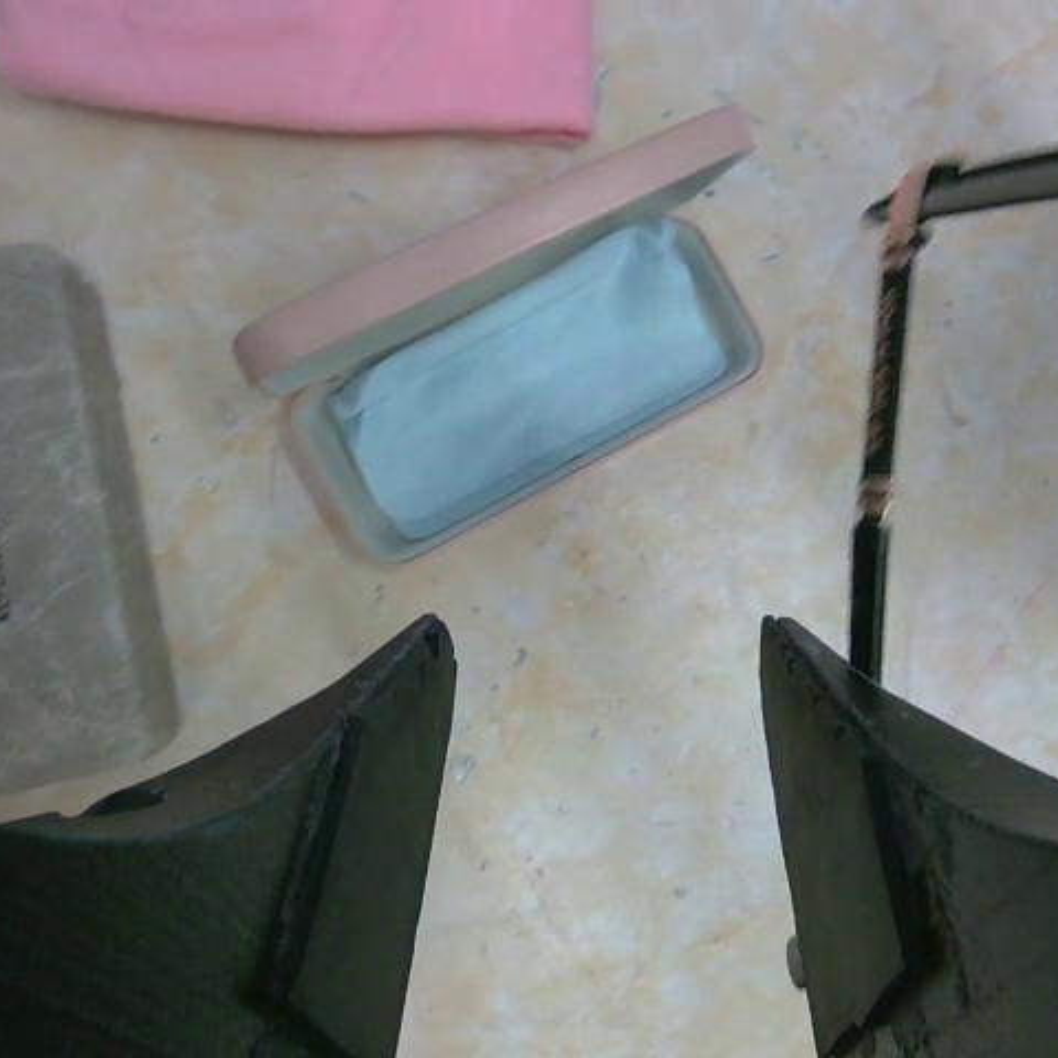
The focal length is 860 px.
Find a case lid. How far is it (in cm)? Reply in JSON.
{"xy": [338, 329], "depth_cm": 22.2}
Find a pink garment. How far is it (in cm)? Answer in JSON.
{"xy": [494, 67], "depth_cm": 30.3}
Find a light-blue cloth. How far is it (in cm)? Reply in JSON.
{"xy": [490, 402], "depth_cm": 30.4}
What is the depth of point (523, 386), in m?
0.306
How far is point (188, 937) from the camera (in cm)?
5.8
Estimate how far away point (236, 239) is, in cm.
30.0
